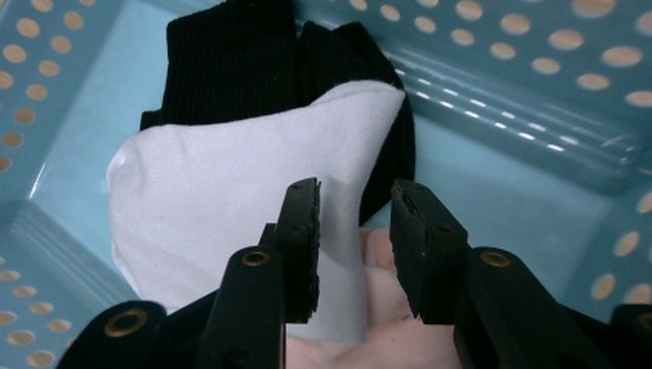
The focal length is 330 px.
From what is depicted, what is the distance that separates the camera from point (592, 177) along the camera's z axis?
124mm

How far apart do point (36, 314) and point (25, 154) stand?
0.304ft

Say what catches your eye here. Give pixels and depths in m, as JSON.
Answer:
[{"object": "black sock", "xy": [231, 69], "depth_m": 0.153}, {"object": "white sock", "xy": [231, 208], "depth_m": 0.122}]

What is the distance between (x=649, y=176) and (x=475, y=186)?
5.3 centimetres

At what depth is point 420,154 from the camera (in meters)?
0.143

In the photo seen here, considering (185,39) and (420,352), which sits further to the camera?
(185,39)

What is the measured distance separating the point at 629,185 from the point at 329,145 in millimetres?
108

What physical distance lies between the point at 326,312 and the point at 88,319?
0.475ft

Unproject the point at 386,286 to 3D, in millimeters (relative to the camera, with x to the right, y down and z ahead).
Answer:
(19, 31, 102)

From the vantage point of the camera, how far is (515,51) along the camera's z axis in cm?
11.3

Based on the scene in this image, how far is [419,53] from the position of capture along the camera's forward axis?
0.470 ft

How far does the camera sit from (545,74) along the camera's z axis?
11.6cm

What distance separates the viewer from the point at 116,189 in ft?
0.504

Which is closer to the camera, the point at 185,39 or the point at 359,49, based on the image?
the point at 359,49

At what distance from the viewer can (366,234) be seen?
4.77 inches

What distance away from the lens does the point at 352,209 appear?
0.099 meters

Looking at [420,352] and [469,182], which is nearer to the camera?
[420,352]

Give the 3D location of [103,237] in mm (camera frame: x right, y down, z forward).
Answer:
(-123, 29, 185)
